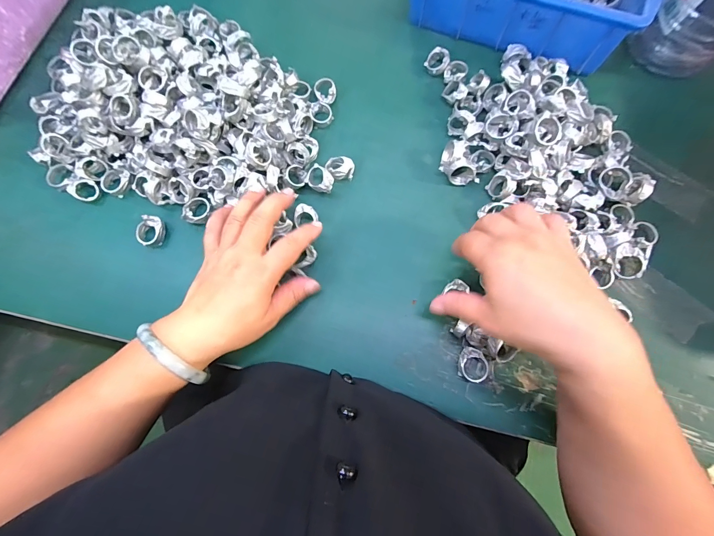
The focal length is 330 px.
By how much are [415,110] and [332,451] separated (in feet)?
1.12

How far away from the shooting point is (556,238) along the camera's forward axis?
23.9cm

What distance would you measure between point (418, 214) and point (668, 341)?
0.852 ft

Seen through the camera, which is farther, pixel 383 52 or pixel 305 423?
pixel 383 52

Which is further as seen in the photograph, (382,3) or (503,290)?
(382,3)

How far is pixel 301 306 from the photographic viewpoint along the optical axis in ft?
1.02

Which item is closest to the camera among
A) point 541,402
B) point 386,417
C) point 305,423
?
point 305,423

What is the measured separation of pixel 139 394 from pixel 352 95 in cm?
35.4

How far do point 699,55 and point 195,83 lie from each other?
0.53 m

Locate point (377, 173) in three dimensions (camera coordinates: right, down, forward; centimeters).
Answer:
(2.2, -10.2, 35.3)

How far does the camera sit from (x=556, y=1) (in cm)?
32.1

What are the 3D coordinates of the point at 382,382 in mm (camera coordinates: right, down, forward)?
(23, 104, 298)

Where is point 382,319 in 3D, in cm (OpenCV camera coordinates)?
(2.4, 4.9, 31.1)

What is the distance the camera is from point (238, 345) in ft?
0.90

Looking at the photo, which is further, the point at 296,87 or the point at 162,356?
the point at 296,87

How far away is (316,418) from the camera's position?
19.7 centimetres

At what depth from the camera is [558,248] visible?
227 millimetres

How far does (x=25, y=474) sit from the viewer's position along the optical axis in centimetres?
21.2

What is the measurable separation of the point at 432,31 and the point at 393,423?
1.390ft

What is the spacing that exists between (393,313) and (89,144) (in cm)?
35.0

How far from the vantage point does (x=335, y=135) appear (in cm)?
36.4

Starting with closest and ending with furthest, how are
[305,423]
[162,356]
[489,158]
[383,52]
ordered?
[305,423] → [162,356] → [489,158] → [383,52]

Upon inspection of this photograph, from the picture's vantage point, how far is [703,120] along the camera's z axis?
35.9cm
